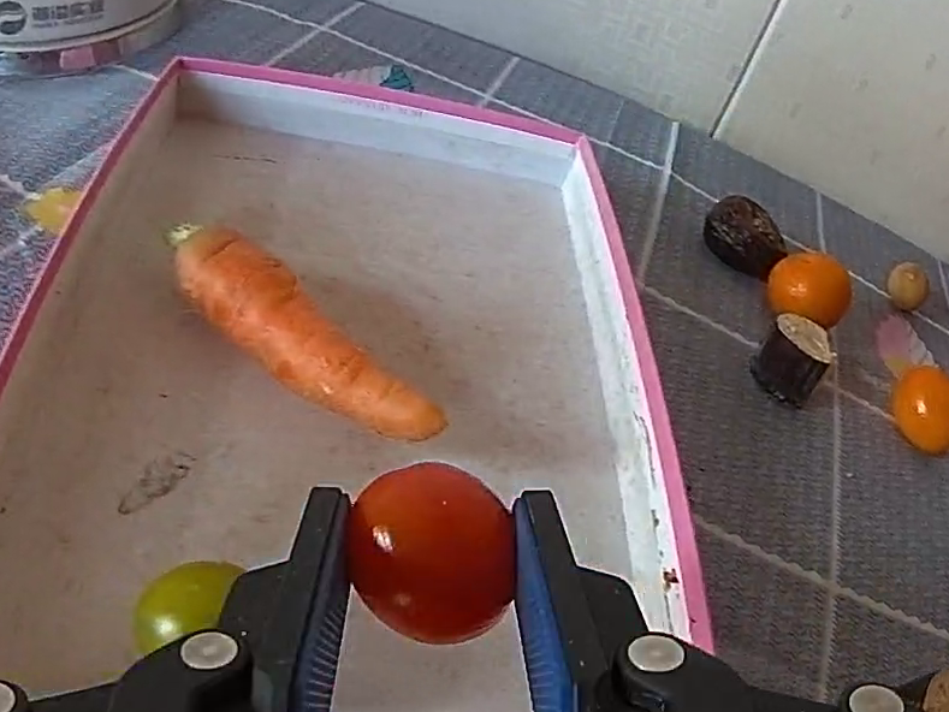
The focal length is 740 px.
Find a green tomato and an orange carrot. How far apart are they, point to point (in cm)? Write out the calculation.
Green tomato: at (182, 603), depth ≈ 14.1 cm
Orange carrot: at (236, 283), depth ≈ 21.4 cm
Offset in the image plane ≈ 7.0 cm
Depth offset = 21.4 − 14.1 = 7.3 cm
Distance = √(offset in the image plane² + depth offset²) = √(7.0² + 7.3²) = 10.1 cm
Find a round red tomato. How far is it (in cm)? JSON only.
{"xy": [429, 543], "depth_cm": 10.9}
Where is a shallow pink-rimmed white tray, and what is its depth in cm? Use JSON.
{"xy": [129, 445], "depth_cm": 19.5}
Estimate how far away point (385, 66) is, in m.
0.388
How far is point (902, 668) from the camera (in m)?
0.196
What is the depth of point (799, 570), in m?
0.218
